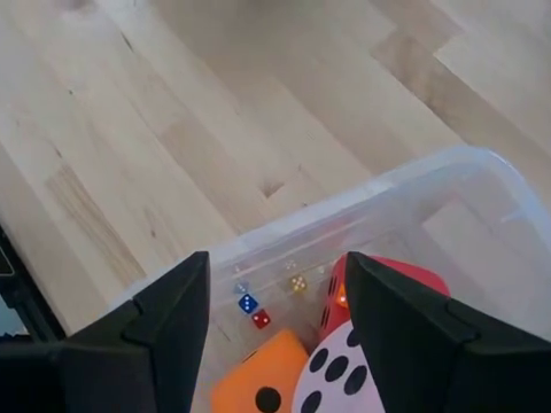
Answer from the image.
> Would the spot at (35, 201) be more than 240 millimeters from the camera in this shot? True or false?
True.
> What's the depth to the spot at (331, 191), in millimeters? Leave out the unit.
376
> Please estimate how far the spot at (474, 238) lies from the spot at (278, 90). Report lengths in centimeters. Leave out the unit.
25
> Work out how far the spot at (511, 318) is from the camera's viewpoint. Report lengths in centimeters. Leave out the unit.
35
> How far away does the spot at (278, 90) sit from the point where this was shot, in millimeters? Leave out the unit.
404
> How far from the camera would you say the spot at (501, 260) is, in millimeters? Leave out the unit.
363
